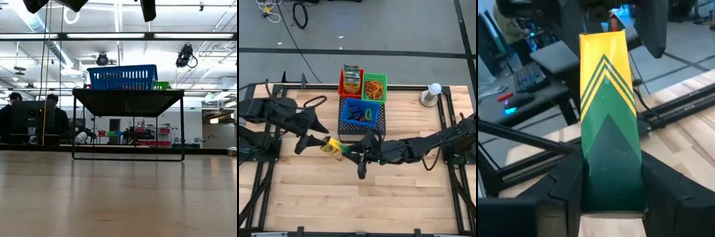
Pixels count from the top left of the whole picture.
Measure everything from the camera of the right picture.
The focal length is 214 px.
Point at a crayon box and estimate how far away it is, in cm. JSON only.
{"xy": [608, 112], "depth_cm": 9.7}
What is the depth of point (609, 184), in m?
0.09
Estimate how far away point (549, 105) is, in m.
0.83
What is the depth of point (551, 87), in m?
0.89
